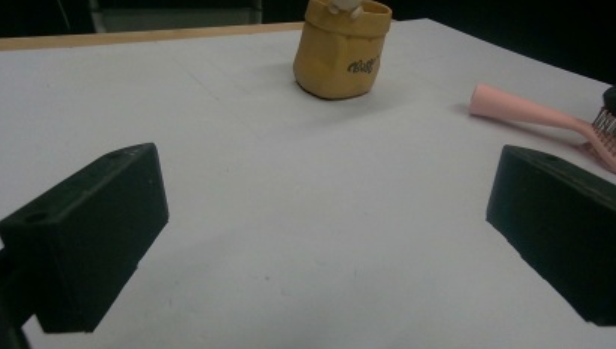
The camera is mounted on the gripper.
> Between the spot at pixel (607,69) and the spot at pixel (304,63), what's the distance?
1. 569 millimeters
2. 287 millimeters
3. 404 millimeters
1
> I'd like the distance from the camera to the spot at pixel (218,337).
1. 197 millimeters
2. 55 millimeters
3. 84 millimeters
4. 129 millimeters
4
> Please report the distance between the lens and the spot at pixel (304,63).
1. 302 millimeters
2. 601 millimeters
1
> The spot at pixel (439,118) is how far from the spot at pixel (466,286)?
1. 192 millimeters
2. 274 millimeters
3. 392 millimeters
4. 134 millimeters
1
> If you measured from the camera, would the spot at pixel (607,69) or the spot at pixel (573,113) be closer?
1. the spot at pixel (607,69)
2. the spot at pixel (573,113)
2
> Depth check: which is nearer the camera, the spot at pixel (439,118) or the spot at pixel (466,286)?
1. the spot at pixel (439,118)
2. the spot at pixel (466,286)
2
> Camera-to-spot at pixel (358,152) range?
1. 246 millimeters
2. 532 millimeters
1
